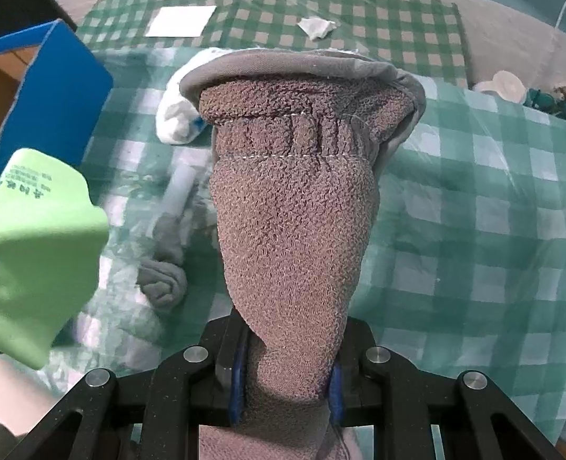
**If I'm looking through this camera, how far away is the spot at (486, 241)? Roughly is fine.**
approx. 24 cm

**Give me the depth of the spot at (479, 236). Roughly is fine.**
approx. 24 cm

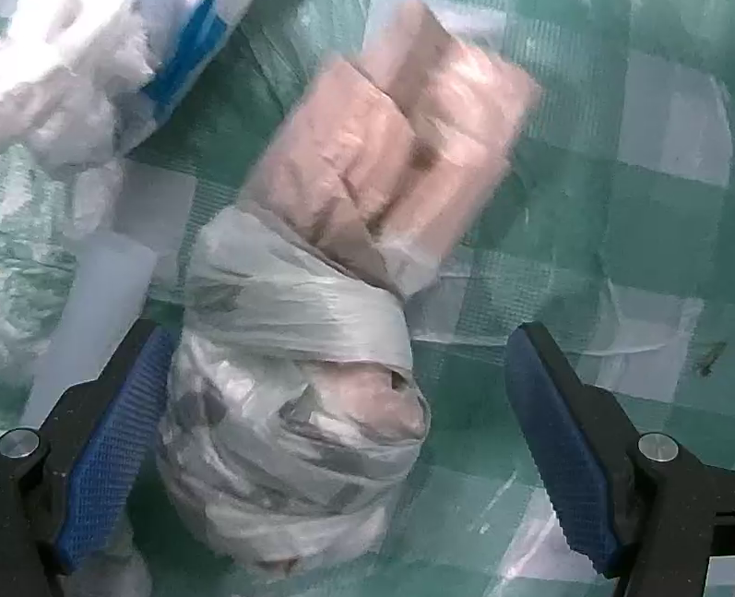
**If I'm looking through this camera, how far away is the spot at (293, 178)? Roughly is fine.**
approx. 10 cm

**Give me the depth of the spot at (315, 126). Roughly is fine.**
approx. 10 cm

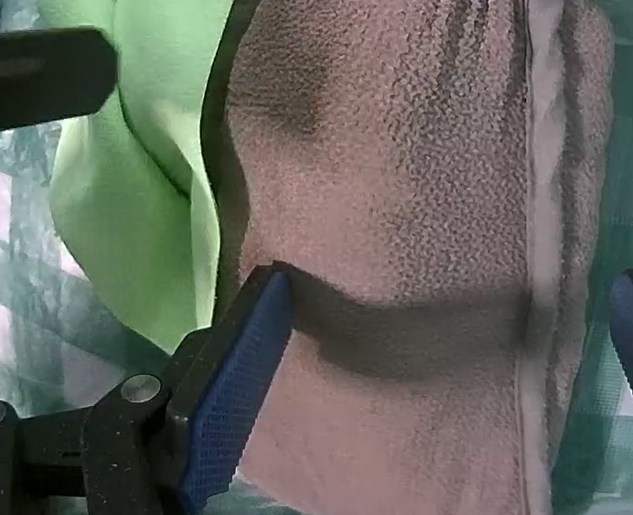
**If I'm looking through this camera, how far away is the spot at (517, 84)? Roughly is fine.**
approx. 10 cm

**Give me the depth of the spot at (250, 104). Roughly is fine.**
approx. 11 cm

